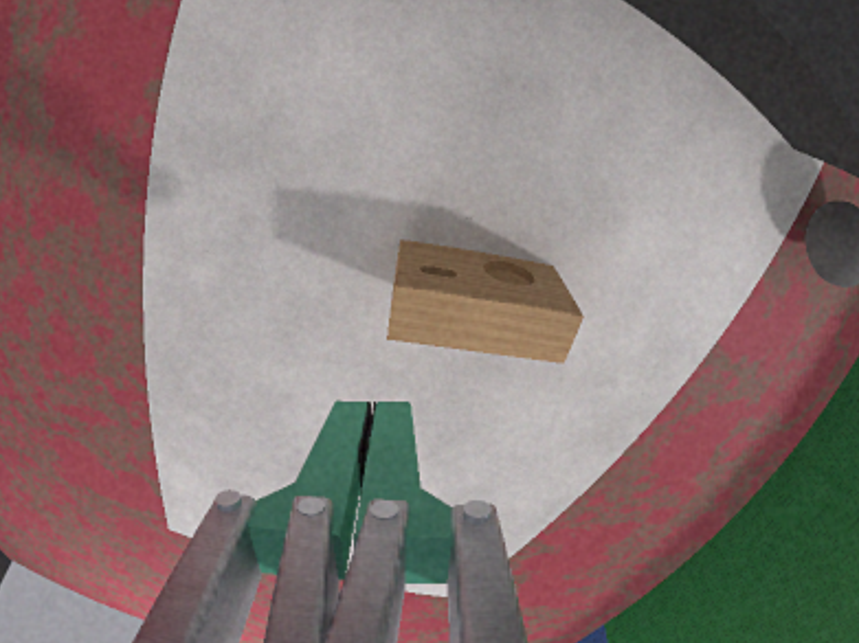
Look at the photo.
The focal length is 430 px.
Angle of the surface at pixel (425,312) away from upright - 90°
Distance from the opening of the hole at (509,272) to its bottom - 4mm
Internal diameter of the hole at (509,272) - 20mm
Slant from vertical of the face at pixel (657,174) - 90°
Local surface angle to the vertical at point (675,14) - 0°
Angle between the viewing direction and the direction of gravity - 32°
